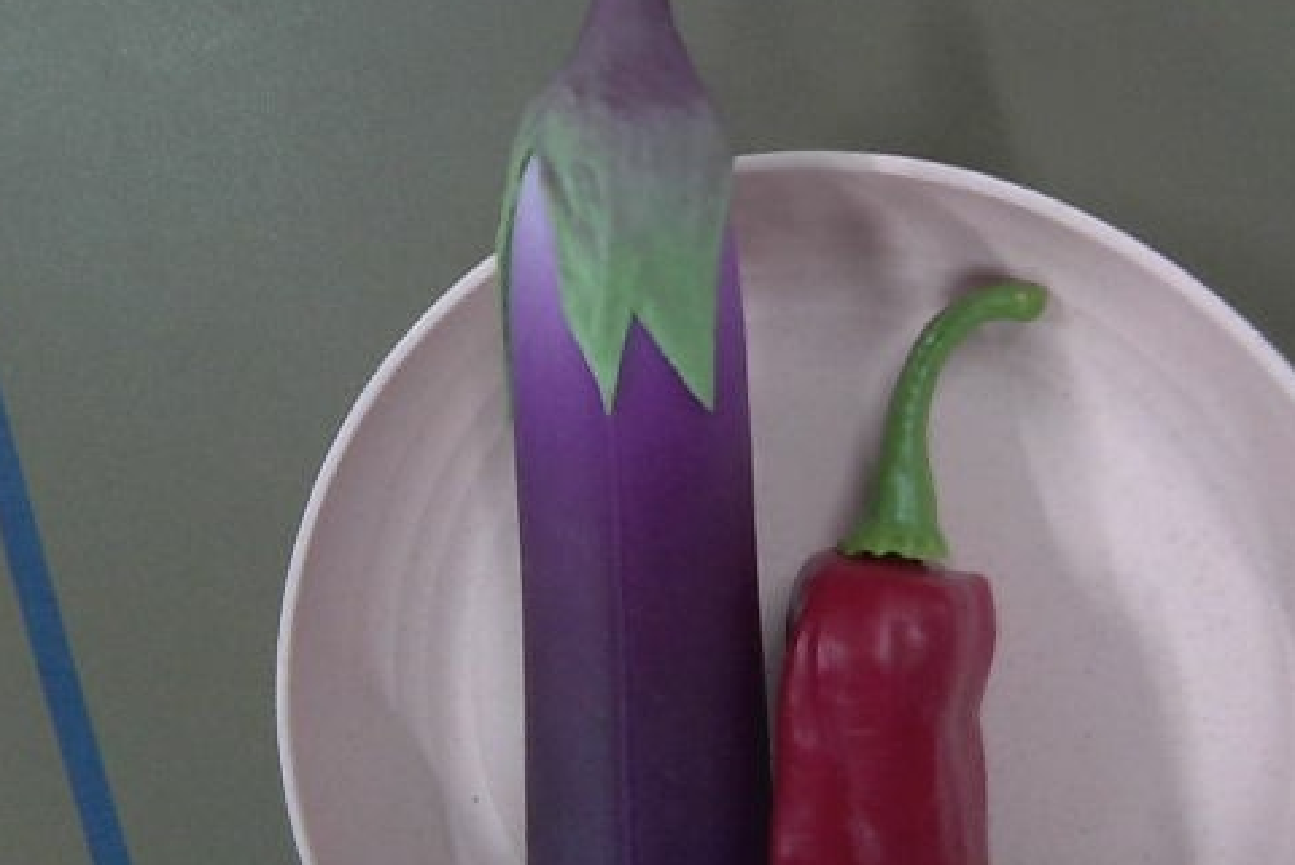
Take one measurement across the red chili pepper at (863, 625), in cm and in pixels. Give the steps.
Physical size: about 3.5 cm
Edges: (789, 621), (993, 632)
Size in pixels = sqrt((993 - 789)^2 + (632 - 621)^2) = 204 px
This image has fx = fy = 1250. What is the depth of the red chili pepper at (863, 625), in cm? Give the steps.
Distance from the camera = focal length * physical size / size in pixels = 1250 * 3.5 / 204 = 21.4 cm
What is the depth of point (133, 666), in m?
0.283
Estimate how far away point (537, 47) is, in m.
0.258
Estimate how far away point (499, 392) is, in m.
0.249
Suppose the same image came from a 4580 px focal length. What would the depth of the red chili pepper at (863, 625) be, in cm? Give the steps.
Distance from the camera = focal length * physical size / size in pixels = 4580 * 3.5 / 204 = 78.6 cm
